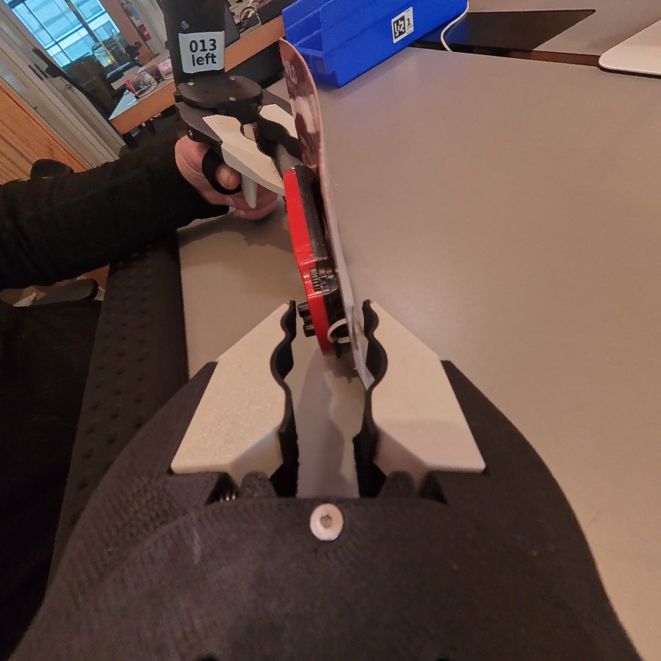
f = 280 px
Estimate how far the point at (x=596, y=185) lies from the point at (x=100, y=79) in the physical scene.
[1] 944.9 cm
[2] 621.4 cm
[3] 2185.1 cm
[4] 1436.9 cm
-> [2]
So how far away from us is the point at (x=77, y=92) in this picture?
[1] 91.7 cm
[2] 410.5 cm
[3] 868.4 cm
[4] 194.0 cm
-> [2]
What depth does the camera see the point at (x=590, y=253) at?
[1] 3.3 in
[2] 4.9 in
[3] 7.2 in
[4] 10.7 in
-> [3]
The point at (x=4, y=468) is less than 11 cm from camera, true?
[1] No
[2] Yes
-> [1]
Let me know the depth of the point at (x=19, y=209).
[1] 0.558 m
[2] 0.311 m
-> [2]
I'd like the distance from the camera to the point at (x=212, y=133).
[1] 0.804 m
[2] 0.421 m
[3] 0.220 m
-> [3]
